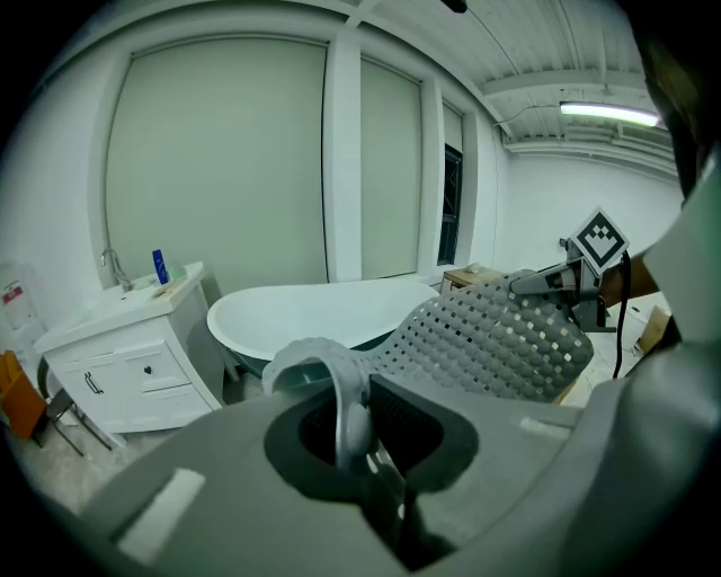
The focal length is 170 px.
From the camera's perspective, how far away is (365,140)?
0.979m

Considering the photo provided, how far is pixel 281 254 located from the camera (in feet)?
3.321

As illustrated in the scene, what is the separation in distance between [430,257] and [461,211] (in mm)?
849

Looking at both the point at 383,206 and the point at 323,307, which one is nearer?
the point at 323,307

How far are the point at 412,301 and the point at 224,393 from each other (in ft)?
4.422

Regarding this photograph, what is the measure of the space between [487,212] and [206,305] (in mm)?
2768

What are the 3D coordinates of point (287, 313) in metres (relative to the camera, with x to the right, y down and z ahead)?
(-0.401, 0.125, 0.885)

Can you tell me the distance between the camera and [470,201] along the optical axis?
5.266 feet

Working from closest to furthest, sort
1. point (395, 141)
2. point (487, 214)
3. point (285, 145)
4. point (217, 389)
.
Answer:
point (217, 389) → point (285, 145) → point (395, 141) → point (487, 214)

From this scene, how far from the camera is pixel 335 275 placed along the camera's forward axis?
114.3 centimetres

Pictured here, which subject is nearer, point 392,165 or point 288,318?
point 288,318

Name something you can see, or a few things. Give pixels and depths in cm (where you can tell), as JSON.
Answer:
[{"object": "mat", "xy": [496, 337]}, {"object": "bathtub", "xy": [314, 316], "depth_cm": 99.4}]

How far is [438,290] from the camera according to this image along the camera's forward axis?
165.3cm

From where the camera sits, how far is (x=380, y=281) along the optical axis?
1.213m

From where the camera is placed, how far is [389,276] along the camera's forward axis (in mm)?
1513

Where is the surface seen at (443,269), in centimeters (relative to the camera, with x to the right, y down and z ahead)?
(87.8, -22.6, 171.4)

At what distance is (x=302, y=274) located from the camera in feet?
3.716

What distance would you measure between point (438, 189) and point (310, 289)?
130.7cm
